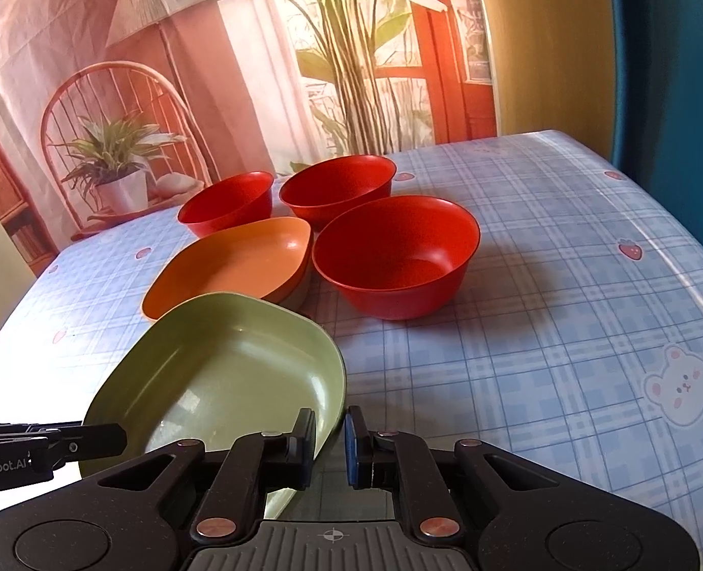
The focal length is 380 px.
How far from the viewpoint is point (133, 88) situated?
545 mm

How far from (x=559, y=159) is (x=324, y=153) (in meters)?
0.381

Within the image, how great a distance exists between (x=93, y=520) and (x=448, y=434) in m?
0.180

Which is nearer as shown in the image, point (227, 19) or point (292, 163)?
point (227, 19)

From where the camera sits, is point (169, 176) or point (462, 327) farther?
point (169, 176)

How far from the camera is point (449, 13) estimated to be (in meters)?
0.449

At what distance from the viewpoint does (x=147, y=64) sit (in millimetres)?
516

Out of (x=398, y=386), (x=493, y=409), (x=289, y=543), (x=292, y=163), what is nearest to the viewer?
(x=289, y=543)

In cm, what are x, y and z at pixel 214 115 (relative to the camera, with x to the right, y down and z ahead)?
(-23.3, -30.3, 59.1)

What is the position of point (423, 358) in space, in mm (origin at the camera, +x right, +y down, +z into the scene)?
(46, 45, 235)

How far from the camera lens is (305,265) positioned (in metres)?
0.290

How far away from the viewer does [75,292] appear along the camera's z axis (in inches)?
17.09

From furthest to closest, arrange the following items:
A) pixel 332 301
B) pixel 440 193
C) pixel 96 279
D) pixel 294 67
1. pixel 294 67
2. pixel 96 279
3. pixel 440 193
4. pixel 332 301

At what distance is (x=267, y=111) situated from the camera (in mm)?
587

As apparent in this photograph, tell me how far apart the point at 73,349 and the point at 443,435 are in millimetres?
377

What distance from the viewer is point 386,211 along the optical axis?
1.002 ft

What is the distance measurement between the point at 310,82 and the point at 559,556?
634mm

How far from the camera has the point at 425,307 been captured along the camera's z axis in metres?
0.244

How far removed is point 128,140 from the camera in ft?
2.012

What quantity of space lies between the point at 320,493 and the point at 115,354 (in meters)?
0.246

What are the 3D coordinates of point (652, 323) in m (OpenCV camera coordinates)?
(0.218, 0.019, 0.210)

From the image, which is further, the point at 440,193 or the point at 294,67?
the point at 294,67

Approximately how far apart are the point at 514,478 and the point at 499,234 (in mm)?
282
